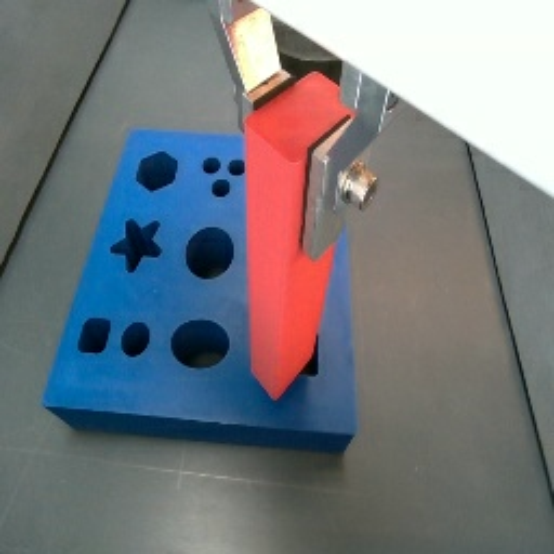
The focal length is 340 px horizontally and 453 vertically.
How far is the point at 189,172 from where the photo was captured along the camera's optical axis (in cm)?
34.3

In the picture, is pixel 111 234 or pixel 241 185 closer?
pixel 111 234

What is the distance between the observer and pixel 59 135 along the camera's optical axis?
423 mm

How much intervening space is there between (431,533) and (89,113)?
52.4cm

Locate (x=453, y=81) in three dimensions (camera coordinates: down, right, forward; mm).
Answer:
(-30, 37, 68)

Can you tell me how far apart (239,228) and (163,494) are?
0.18 meters

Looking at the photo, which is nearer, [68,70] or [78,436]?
[78,436]

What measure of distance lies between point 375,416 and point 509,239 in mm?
214

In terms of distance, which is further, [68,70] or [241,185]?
[68,70]

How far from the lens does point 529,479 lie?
0.28 meters

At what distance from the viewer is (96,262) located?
0.969 ft

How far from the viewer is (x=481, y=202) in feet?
1.31

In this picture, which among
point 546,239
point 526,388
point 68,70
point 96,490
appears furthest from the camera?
point 68,70

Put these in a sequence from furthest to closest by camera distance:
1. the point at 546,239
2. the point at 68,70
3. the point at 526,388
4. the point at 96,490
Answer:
the point at 68,70
the point at 546,239
the point at 526,388
the point at 96,490

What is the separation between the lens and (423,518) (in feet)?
0.86

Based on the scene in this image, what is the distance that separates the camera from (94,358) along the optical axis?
0.26 m

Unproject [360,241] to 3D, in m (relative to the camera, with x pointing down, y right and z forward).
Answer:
(-0.032, 0.099, 0.374)

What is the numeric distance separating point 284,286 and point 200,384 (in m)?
0.12

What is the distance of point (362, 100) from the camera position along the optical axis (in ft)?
0.32

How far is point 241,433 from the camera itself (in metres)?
0.26

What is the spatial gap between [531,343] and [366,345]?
15.1cm

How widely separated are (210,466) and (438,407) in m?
0.20

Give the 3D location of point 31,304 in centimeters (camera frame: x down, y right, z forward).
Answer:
(1.8, -23.8, 33.4)
